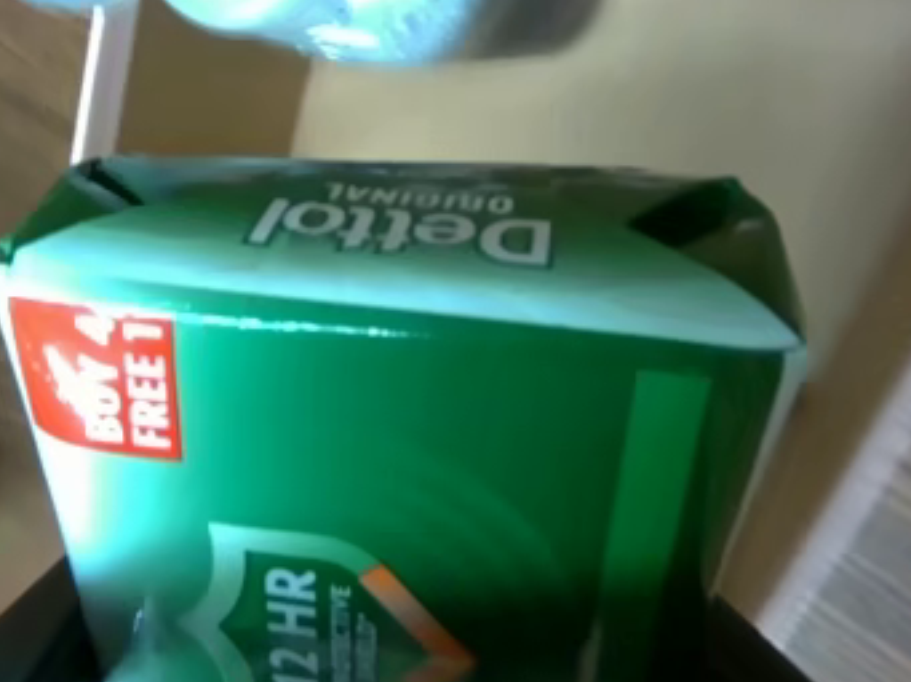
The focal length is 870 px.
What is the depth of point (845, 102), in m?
0.225
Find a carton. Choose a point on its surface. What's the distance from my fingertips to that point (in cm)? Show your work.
Where the fingertips would meet: at (369, 579), depth ≈ 9.5 cm
Carton: at (407, 381), depth ≈ 5.5 cm
Ahead = object depth - fingertip depth = 5.5 - 9.5 = -4.0 cm
Right of the fingertips ≈ 0.2 cm
Down from the fingertips ≈ -2.7 cm
Total distance = √(ahead² + right² + down²) = √((-4.0)² + 0.2² + (-2.7)²) = 4.8 cm
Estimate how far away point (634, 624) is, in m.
0.064
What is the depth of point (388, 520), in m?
0.062
